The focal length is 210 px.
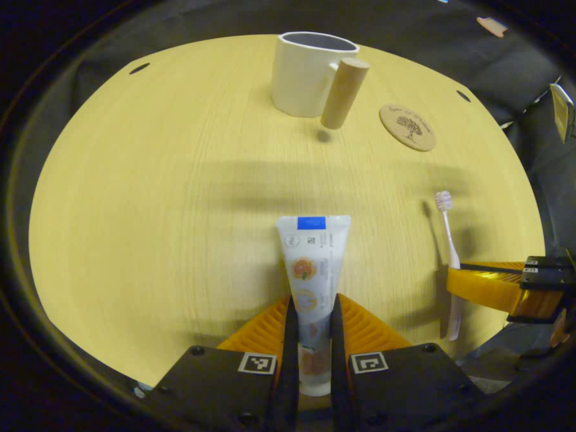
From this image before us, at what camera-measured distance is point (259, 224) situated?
157 mm

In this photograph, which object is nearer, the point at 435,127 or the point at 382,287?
the point at 382,287

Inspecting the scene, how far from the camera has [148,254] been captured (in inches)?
5.56

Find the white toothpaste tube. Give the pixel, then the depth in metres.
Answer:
(310, 261), 0.115 metres

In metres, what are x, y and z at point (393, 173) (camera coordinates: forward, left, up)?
(0.182, -0.105, 0.049)

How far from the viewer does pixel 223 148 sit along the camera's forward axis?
173mm

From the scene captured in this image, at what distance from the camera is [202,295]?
138 mm

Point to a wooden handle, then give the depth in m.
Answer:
(344, 92), 0.121 m

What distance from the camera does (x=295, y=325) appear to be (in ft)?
0.337

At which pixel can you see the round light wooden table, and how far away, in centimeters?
[160,204], 15.4 centimeters

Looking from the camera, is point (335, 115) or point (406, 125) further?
point (406, 125)

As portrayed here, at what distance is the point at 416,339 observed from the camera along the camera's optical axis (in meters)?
0.137

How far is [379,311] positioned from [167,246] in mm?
188

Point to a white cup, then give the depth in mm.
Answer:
[306, 73], 136 mm

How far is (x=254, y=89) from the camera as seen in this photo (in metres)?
0.200

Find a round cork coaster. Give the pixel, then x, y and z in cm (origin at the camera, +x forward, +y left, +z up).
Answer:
(408,127), at (20.2, -14.7, 12.9)

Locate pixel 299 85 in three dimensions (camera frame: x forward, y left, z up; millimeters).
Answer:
(152, -6, 135)

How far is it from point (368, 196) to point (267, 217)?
0.091 metres

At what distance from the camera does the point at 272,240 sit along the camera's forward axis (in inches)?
6.09

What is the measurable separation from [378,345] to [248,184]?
0.156 metres

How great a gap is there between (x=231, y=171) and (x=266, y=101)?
0.107m
